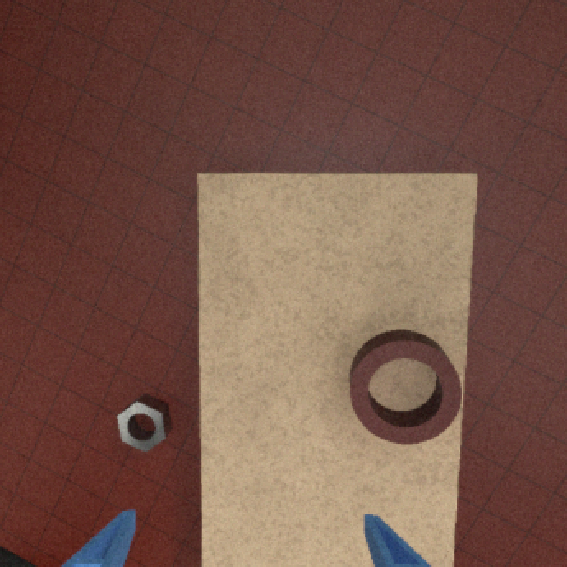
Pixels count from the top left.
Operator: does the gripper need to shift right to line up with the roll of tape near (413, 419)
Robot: yes
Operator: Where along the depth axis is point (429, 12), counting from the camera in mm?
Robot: about 281 millimeters
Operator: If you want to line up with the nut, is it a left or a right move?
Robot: left
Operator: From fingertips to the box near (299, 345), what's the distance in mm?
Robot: about 124 millimeters
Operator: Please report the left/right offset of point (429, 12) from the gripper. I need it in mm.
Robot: right: 85 millimeters
